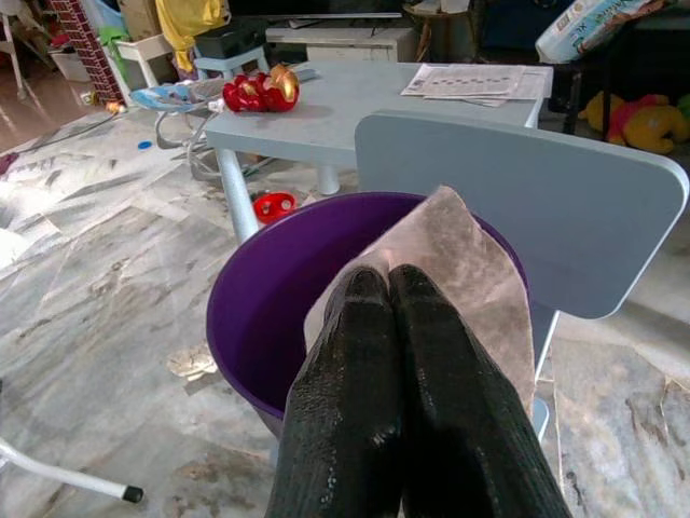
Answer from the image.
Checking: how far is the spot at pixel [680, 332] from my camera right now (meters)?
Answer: 0.991
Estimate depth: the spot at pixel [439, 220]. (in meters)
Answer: 0.115
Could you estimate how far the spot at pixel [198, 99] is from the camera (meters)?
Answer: 1.878
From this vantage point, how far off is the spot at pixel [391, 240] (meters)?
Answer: 0.113
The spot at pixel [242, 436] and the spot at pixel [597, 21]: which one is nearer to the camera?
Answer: spot at pixel [242, 436]
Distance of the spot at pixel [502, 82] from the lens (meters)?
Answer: 1.011
